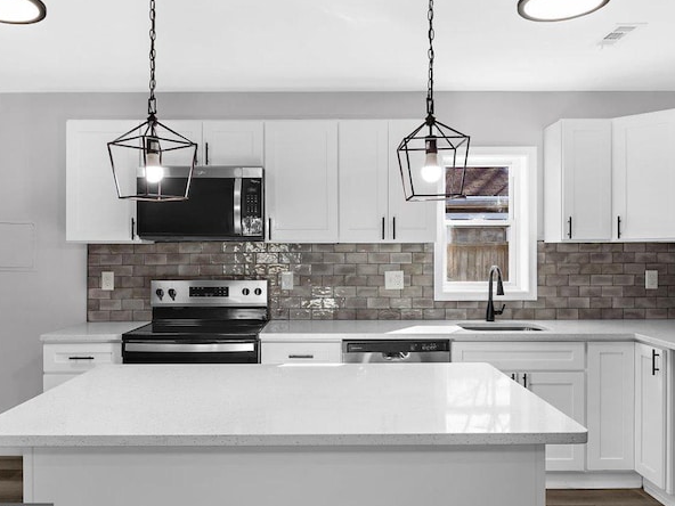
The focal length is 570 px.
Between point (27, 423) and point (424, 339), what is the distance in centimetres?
217

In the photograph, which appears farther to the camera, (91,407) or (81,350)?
(81,350)

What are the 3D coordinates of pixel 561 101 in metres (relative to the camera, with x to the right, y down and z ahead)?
(1.49, -1.00, 3.83)

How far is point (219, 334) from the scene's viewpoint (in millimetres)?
3129

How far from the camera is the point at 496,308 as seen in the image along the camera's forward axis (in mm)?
3828

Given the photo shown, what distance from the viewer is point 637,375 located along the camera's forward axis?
3.16 m

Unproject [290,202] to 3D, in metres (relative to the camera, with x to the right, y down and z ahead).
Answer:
(-0.29, -0.31, 3.51)

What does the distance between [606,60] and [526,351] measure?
1695 millimetres

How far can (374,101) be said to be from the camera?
3.82 meters

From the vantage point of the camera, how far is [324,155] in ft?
11.5

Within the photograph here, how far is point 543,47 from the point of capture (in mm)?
3038

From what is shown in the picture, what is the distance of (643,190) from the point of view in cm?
339

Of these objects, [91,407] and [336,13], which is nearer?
[91,407]

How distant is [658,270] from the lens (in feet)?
12.5

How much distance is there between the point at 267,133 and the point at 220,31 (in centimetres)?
78

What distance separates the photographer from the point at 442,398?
5.68ft

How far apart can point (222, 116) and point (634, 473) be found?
3.32m

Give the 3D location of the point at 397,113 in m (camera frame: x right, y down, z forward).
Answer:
(0.40, -0.93, 3.81)

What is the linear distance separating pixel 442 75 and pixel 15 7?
2.40 meters

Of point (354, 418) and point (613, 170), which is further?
point (613, 170)

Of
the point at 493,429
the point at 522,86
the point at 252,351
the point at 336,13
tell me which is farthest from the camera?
the point at 522,86

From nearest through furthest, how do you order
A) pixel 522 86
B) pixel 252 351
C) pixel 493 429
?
pixel 493 429, pixel 252 351, pixel 522 86

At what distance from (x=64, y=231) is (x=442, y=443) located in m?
3.23
